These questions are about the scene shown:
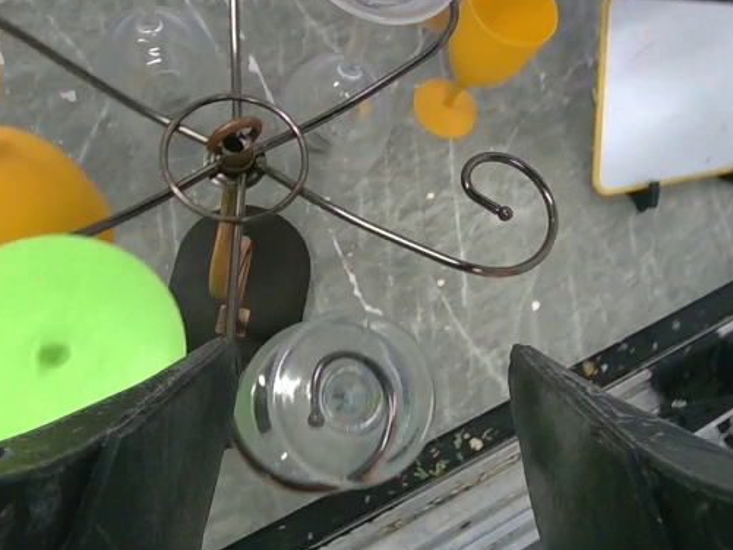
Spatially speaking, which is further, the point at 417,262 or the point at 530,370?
the point at 417,262

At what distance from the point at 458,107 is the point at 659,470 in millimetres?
607

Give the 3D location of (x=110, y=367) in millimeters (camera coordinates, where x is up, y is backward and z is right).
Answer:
(-28, -173, -77)

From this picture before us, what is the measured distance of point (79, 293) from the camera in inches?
6.96

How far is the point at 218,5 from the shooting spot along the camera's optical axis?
605 millimetres

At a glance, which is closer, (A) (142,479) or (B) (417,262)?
(A) (142,479)

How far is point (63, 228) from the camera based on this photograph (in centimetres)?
28.9

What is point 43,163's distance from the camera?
280 mm

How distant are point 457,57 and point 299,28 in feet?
0.645

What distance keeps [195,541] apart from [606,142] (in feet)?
1.967

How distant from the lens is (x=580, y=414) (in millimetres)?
101

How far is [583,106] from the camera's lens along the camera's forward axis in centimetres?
68.7

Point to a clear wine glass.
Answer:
(335,400)

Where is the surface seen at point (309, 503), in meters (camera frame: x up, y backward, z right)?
(-0.199, -0.496, -0.049)

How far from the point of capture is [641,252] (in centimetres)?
64.9

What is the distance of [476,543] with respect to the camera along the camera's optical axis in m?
0.518

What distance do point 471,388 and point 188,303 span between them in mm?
278

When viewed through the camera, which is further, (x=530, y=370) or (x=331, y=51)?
(x=331, y=51)
